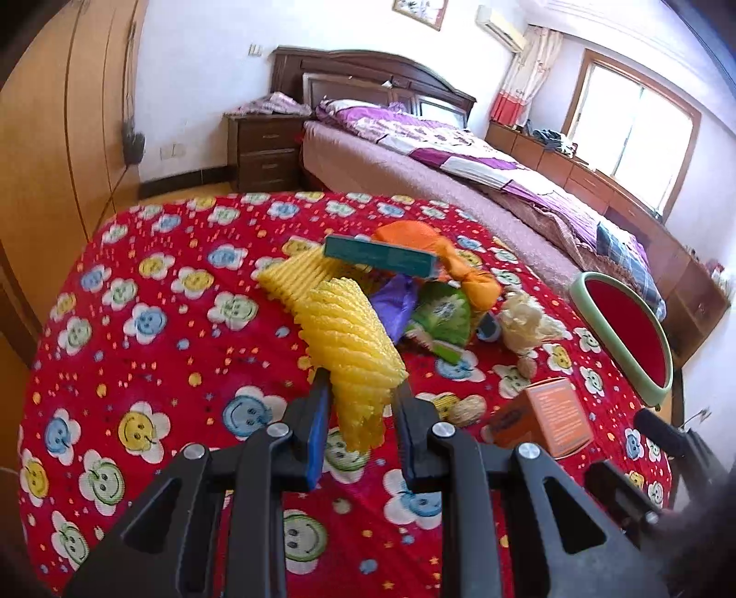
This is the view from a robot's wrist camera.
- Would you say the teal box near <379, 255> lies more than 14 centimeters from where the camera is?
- Yes
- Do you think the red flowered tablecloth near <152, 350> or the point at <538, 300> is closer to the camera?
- The red flowered tablecloth near <152, 350>
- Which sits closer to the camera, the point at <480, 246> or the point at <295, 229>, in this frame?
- The point at <295, 229>
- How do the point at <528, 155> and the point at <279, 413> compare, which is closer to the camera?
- The point at <279, 413>
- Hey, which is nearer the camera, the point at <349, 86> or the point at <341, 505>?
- The point at <341, 505>
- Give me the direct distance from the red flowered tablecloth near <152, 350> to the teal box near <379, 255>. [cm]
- Roughly 18 centimeters
